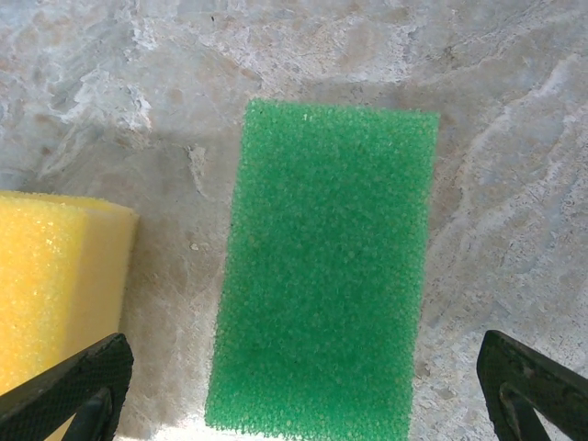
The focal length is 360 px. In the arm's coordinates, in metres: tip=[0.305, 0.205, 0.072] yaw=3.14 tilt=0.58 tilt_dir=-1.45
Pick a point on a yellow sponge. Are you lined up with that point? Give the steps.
Yellow sponge: pixel (66, 245)
Where the gripper would land: (311, 334)
Offset right in the picture ~ -0.071 m
Offset up in the picture ~ 0.029 m
Picture right, in the arm's axes = (cos(yaw), sin(yaw)) = (cos(3.14), sin(3.14)) = (-1.000, 0.002)
Picture up, in the arm's axes = (-sin(yaw), cos(yaw)) = (-0.002, -1.000)
Move = offset right * picture right + offset up * picture up = -0.071 * (-1.000, 0.002) + 0.029 * (-0.002, -1.000) = (0.071, -0.029) m
Goal = tip + move = (0.305, 0.205) + (0.071, -0.029) = (0.376, 0.176) m
Length of the move = sqrt(0.071**2 + (-0.029)**2) = 0.077 m
Lined up (within 0.02 m)? 0.077 >= 0.02, so no
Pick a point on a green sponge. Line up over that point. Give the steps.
Green sponge: pixel (280, 349)
Where the gripper would land: (311, 334)
Offset right in the picture ~ -0.010 m
Offset up in the picture ~ -0.005 m
Picture right, in the arm's axes = (cos(yaw), sin(yaw)) = (cos(3.14), sin(3.14)) = (-1.000, 0.002)
Picture up, in the arm's axes = (-sin(yaw), cos(yaw)) = (-0.002, -1.000)
Move = offset right * picture right + offset up * picture up = -0.010 * (-1.000, 0.002) + (-0.005) * (-0.002, -1.000) = (0.010, 0.005) m
Goal = tip + move = (0.305, 0.205) + (0.010, 0.005) = (0.315, 0.210) m
Length of the move = sqrt(0.010**2 + 0.005**2) = 0.011 m
Lined up already (within 0.02 m)? 0.011 < 0.02, so yes
